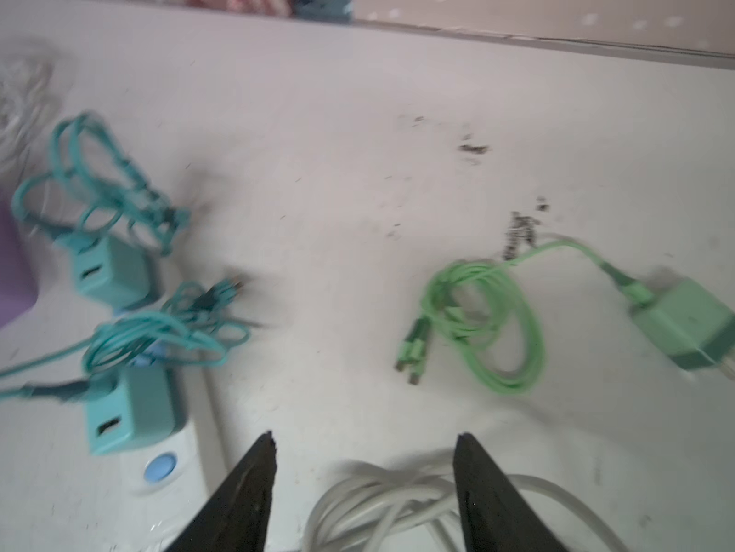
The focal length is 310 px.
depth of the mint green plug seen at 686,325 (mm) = 204
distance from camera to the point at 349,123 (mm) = 317
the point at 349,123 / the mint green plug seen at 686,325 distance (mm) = 310
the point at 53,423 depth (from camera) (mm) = 237
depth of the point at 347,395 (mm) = 229
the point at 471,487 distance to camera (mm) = 82
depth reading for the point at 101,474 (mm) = 223
